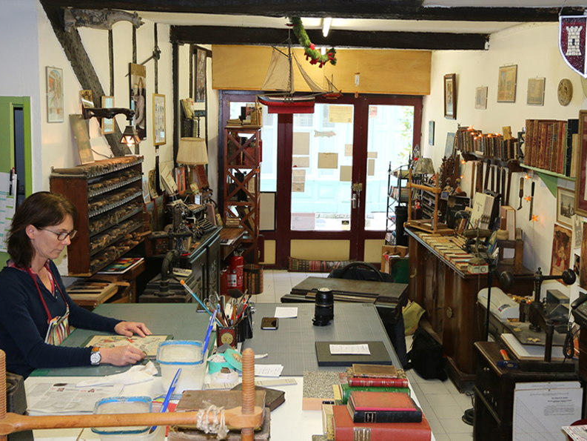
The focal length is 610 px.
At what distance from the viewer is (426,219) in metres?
7.78

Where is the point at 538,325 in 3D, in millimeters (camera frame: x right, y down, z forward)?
(1511, 644, 3730)

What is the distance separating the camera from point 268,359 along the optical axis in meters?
2.90

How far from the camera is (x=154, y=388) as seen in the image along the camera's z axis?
2.43m

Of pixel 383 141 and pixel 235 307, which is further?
pixel 383 141

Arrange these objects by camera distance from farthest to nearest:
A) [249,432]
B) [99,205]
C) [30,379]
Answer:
[99,205], [30,379], [249,432]

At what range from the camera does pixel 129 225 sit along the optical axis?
5.02m

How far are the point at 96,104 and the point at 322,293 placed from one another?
2593 mm

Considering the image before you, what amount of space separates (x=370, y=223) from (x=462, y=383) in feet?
14.4

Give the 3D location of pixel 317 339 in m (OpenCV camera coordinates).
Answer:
(0.13, 0.63, 3.21)

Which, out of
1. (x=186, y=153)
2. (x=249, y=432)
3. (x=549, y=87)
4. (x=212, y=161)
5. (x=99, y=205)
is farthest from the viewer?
(x=212, y=161)

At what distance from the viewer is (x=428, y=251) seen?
270 inches

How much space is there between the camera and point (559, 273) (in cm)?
494

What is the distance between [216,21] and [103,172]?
311 cm

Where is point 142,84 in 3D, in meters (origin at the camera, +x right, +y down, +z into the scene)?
(-1.52, -1.37, 6.12)

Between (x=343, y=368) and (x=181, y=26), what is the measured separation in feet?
18.0

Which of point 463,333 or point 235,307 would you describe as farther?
point 463,333

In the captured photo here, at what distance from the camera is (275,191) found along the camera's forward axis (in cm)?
927

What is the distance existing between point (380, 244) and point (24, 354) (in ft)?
24.0

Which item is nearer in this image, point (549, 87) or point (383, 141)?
point (549, 87)

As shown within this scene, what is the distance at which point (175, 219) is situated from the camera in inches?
245

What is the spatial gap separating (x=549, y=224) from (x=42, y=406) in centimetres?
437

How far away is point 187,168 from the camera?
25.5 feet
